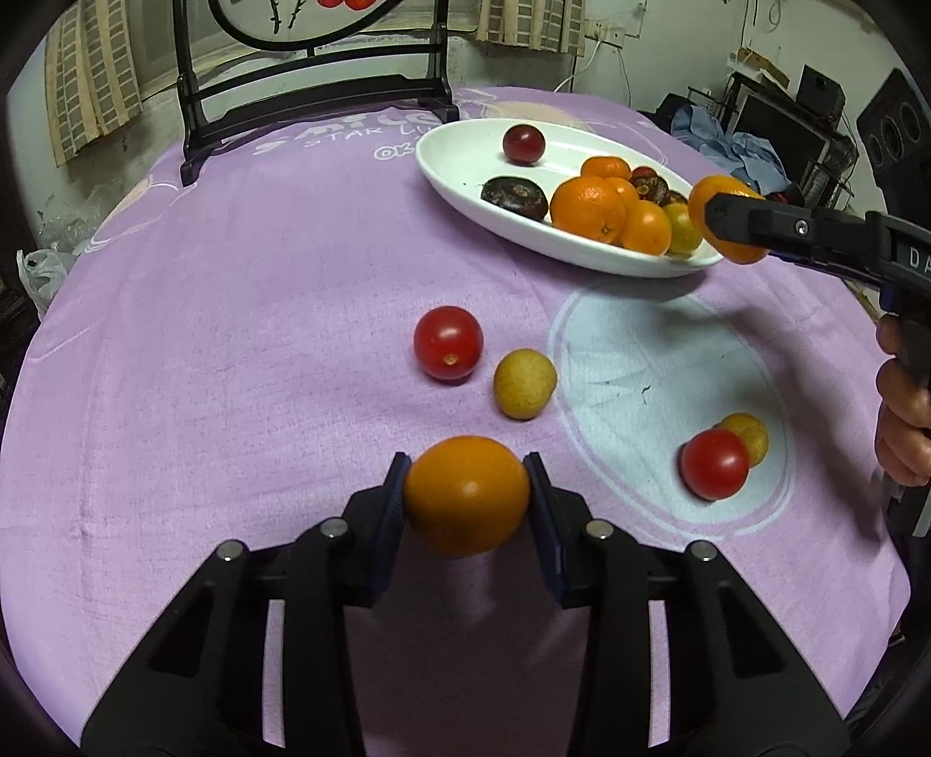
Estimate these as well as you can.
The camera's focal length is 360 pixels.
Suppose a person claims the yellow-green fruit at (525, 377) is farther from the lens than the dark fruit at (525, 143). Is that person right or wrong?
Answer: Wrong.
If the robot must leave behind whichever item appears nearer the top of the photo, which of the yellow-green fruit at (525, 377) or the dark fruit at (525, 143) does it take?
Answer: The yellow-green fruit.
Using top-left origin pixel coordinates, which of the yellow-green fruit at (525, 377) or the dark fruit at (525, 143) has the maximum vertical coordinate?
Answer: The yellow-green fruit.
Comparing closeness to the camera, which of these claims is accurate: the dark fruit at (525, 143) is nearer or the yellow-green fruit at (525, 377) is nearer?
Answer: The yellow-green fruit is nearer.
